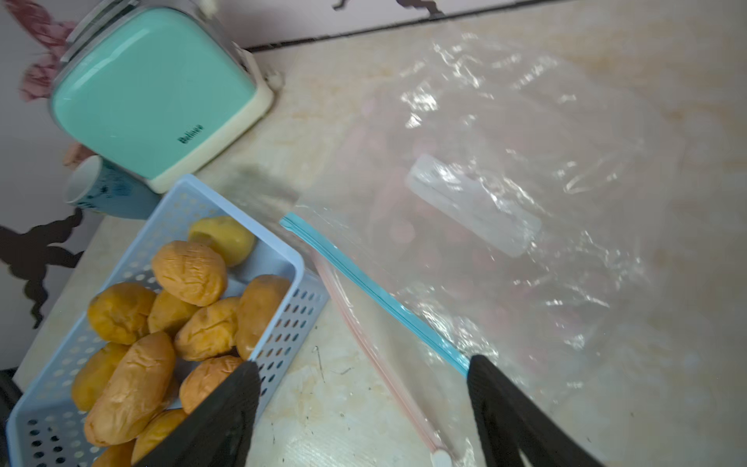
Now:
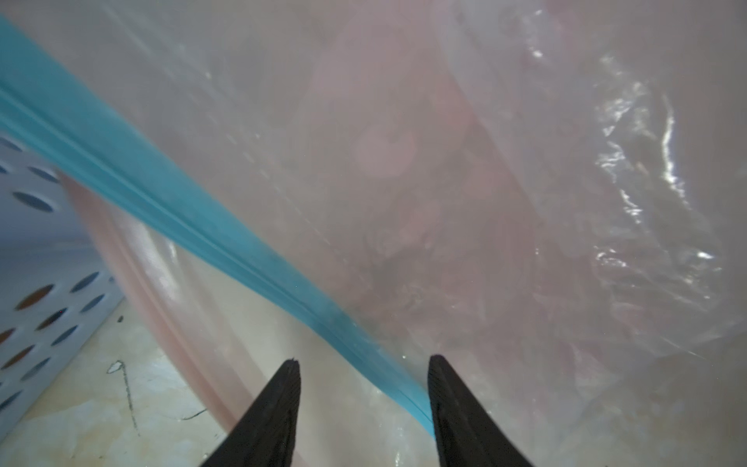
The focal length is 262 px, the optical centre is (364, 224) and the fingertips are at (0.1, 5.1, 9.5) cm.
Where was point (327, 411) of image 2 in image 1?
[405, 367]
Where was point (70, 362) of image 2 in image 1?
[299, 349]
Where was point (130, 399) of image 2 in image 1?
[320, 364]
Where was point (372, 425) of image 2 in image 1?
[432, 378]
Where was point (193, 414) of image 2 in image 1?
[344, 371]
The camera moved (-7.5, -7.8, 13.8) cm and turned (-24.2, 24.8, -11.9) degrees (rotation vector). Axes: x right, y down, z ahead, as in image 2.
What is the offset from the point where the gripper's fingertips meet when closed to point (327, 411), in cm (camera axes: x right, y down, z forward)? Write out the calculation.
In image 1: (405, 367)
Lens distortion: small
Corrected for the turn = (405, 367) rotated by (24.2, -24.8, 11.9) degrees = (273, 240)
Parallax in y = 240 − 411 = -171 px
Pixels from centre = 240 − 224 = 16 px
Depth = (focal length × move down − pixels from centre × move ahead) ÷ parallax = (262 × (-7.8) − 16 × 13.8) ÷ (-171) = (-2043.6 − 220.8) ÷ (-171) = -2264.4 ÷ (-171) = 13.2 cm
Right of the camera ≈ -1.8 cm
Down from the camera ≈ 8.8 cm
From the fingertips = (right, down, depth) − fingertips = (-1.8, 8.8, 13.2) − (0.1, 5.1, 9.5) = (-1.9, 3.7, 3.7) cm
Between the fingers? no
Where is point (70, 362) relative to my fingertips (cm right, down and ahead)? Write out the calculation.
In image 1: (299, 349)
Lens distortion: small
Corrected for the turn = (299, 349) rotated by (24.2, -24.8, 11.9) degrees = (151, 213)
Parallax in y = 213 − 362 = -149 px
Pixels from centre = 213 − 224 = -11 px
Depth = (focal length × move down − pixels from centre × move ahead) ÷ parallax = (262 × (-7.8) − (-11) × 13.8) ÷ (-149) = (-2043.6 − (-151.8)) ÷ (-149) = -1891.8 ÷ (-149) = 12.7 cm
Right of the camera ≈ -14.3 cm
Down from the camera ≈ 6.3 cm
From the fingertips = (right, down, depth) − fingertips = (-14.3, 6.3, 12.7) − (0.1, 5.1, 9.5) = (-14.4, 1.2, 3.2) cm
Between the fingers? no
